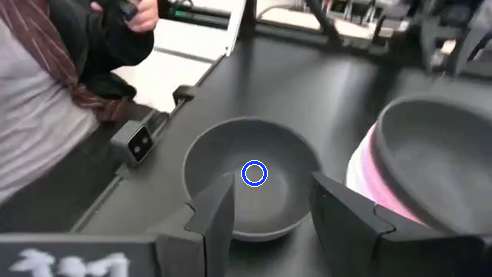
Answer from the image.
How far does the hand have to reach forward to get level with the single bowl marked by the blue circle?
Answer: 194 mm
